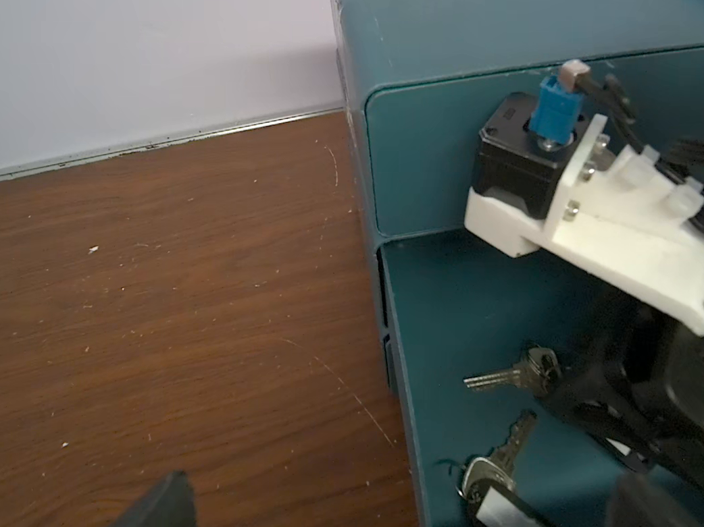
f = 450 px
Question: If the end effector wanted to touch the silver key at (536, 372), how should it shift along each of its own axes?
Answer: Right: 2.9 inches, down: 3.5 inches, forward: 4.8 inches

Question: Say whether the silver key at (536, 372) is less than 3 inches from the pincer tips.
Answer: No

